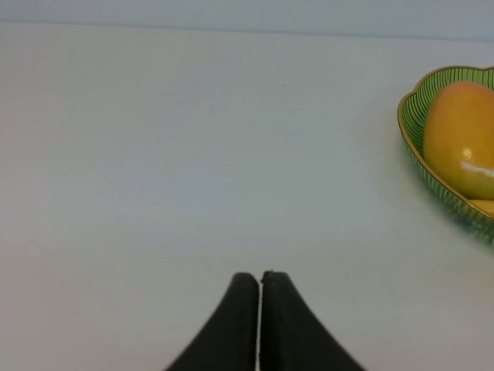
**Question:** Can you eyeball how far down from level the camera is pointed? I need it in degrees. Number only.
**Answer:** 42

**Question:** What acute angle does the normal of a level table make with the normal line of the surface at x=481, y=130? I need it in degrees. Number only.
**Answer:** 10

